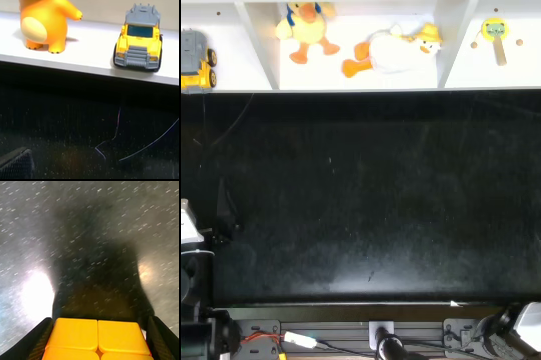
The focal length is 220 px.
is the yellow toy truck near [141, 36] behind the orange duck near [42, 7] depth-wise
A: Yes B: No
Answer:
B
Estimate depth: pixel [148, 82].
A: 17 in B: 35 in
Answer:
A
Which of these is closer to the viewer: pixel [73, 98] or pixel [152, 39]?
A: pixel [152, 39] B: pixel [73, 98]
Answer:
A
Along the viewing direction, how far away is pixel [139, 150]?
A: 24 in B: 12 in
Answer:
B
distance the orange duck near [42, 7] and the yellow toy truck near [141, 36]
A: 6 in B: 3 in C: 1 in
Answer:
A
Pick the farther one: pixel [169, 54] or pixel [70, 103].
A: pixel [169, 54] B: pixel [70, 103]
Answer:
B
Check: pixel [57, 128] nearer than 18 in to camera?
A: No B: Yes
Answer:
B
